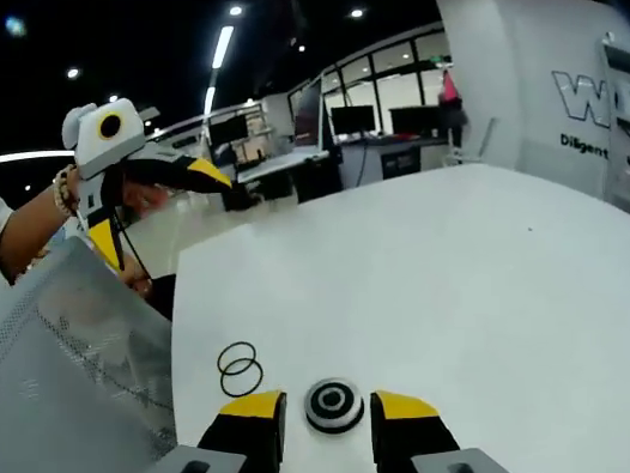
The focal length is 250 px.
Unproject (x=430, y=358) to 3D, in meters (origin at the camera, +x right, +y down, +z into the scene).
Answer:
(0.099, 0.102, 0.181)

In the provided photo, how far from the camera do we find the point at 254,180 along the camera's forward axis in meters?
0.674

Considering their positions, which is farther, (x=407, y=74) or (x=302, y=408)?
(x=407, y=74)

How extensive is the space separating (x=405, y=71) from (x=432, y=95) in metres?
0.610

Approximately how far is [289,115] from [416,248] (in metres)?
5.565

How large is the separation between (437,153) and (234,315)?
2.343m

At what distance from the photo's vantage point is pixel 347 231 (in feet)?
1.488

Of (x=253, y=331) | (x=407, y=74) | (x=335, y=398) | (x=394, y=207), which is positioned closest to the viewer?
(x=335, y=398)

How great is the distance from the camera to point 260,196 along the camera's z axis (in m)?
3.714

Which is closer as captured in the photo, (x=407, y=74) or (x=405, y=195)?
(x=405, y=195)

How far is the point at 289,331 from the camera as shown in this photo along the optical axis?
0.250 meters

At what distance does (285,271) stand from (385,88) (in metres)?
4.015

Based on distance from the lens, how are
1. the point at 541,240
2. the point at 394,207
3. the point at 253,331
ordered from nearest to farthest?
the point at 253,331 < the point at 541,240 < the point at 394,207

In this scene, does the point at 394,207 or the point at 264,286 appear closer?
the point at 264,286

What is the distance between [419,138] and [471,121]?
53.9cm

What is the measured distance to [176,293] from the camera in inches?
14.50

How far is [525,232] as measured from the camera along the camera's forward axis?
0.338 m

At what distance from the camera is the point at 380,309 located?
0.253 metres

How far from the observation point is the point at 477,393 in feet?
0.449

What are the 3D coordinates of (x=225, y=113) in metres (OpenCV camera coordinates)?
(-1.961, -2.752, 4.867)

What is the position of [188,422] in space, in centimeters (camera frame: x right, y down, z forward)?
(-11.5, 15.7, 15.7)

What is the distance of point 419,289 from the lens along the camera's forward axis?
0.885 ft

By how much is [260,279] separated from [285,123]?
545.8 cm
